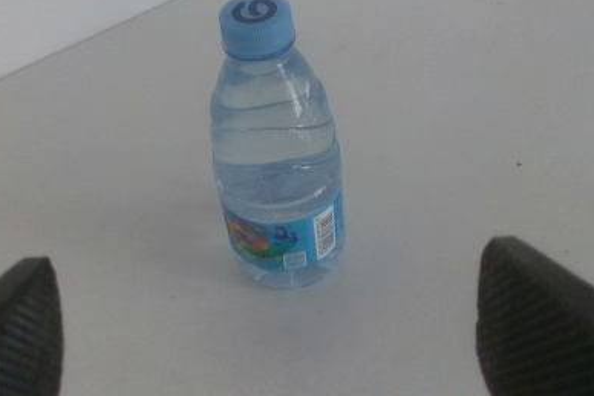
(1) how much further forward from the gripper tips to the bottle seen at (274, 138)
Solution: 19.5 cm
